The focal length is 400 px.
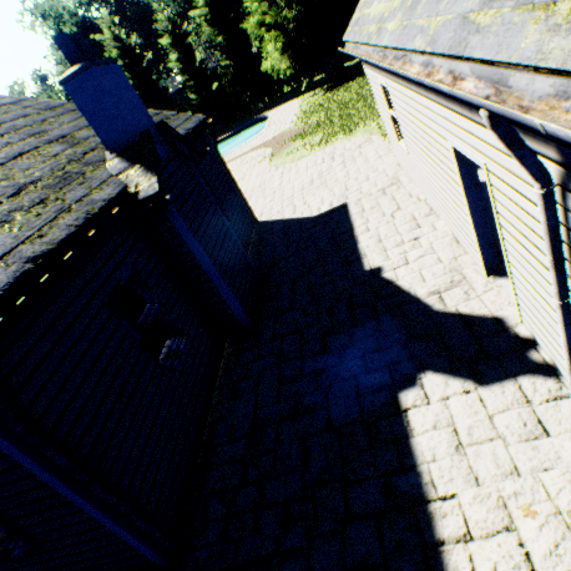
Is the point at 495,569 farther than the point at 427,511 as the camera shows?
No

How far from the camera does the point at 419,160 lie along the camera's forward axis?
311 inches

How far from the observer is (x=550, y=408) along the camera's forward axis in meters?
4.09

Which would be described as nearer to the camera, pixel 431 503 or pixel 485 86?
pixel 485 86

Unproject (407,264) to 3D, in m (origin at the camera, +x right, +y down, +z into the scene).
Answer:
(2.24, -0.37, 7.31)

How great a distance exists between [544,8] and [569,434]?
144 inches

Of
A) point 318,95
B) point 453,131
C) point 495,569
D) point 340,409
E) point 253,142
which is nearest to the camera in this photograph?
point 495,569

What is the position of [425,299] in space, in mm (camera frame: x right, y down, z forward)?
(2234, 231, 6307)

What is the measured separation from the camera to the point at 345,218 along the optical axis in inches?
400

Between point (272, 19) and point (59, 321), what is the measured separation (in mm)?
31520

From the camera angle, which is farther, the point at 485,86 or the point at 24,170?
the point at 24,170

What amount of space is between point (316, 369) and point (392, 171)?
729 centimetres

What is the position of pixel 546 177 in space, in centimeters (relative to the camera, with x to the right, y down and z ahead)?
(177, -73, 269)

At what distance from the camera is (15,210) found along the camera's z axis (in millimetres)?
4988

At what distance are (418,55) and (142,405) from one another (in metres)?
5.30

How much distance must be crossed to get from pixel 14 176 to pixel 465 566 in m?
7.10

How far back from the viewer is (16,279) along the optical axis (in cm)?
391

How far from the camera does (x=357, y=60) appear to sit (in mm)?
37230

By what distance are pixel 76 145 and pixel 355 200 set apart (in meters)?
6.72

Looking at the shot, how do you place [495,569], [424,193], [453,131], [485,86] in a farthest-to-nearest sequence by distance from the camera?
[424,193]
[453,131]
[495,569]
[485,86]

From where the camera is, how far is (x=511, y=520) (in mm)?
3477

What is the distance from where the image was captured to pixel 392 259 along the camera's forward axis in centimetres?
767

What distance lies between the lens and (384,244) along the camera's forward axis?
27.1 feet
